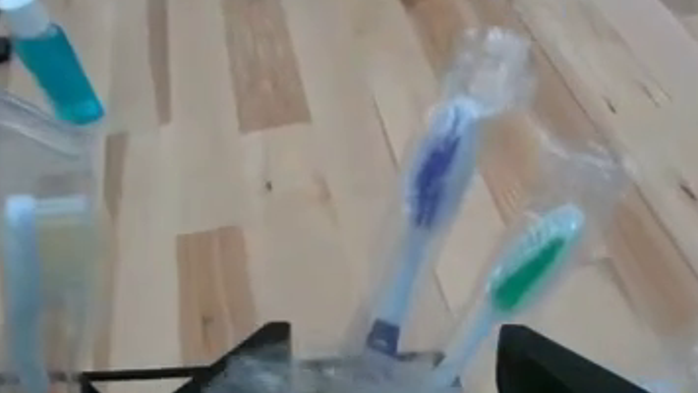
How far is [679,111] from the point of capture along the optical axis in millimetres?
396

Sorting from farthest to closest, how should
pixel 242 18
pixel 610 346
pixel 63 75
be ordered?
1. pixel 242 18
2. pixel 63 75
3. pixel 610 346

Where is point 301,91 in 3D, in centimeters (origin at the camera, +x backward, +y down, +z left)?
(-43.8, -7.0, 3.2)

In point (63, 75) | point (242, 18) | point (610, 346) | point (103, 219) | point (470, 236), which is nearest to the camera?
point (610, 346)

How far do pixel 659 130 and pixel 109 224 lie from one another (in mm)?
329

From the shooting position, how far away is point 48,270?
5.11 inches

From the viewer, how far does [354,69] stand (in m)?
0.451

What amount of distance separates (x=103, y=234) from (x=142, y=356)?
8.9 centimetres

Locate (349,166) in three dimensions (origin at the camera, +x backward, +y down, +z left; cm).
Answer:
(-38.8, -1.8, 0.0)

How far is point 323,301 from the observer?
0.322m

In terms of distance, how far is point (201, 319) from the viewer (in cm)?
32.0

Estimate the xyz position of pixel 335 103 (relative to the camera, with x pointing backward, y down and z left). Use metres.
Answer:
(-0.427, -0.061, 0.009)

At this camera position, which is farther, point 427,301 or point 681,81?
point 681,81

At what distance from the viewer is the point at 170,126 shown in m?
0.425

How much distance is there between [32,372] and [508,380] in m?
0.113

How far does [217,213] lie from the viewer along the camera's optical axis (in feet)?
1.212

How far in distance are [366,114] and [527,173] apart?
109 millimetres

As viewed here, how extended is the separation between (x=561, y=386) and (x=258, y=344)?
0.043m

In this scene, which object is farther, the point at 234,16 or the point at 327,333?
the point at 234,16

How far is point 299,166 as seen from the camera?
1.283 feet

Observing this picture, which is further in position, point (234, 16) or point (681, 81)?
point (234, 16)

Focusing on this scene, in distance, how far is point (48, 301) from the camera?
135mm

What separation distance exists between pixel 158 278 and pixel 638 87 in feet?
1.035
